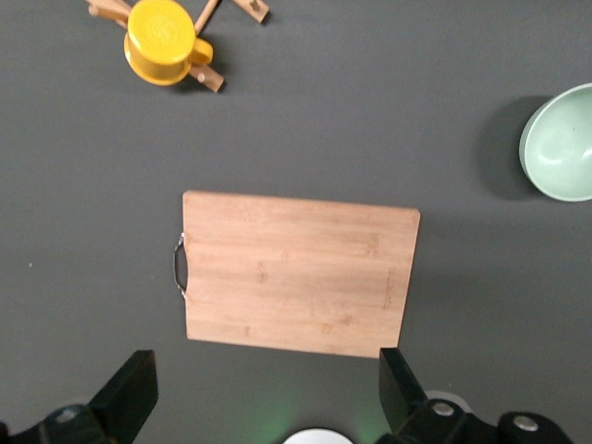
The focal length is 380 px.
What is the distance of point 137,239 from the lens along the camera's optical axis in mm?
573

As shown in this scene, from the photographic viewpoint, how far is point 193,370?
2.076ft

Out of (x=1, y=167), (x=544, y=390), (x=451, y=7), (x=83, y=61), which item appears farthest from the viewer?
(x=544, y=390)

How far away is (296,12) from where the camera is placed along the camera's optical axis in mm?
474

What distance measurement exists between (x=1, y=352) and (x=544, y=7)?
0.957 metres

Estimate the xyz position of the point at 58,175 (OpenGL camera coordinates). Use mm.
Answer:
(-346, 68, -553)

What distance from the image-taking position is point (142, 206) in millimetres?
558

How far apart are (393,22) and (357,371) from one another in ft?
1.661

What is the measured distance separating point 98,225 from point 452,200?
51.6cm

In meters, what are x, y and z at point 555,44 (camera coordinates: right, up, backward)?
(0.314, 0.214, -0.464)

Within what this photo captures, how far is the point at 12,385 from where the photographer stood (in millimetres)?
669

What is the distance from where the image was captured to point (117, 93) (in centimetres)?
51.5

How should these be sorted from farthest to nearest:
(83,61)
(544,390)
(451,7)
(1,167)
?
(544,390), (1,167), (83,61), (451,7)

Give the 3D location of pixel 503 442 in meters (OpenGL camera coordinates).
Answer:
(0.052, -0.056, -0.095)

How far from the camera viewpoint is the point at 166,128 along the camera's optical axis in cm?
52.4

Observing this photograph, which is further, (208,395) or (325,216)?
(208,395)

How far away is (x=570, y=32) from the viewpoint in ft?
1.509

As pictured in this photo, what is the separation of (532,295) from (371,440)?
0.357m

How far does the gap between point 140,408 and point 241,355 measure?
509 mm

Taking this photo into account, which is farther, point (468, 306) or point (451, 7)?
point (468, 306)

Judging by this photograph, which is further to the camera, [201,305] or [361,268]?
[201,305]

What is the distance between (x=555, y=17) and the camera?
0.457 meters

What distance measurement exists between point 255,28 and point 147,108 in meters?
0.178
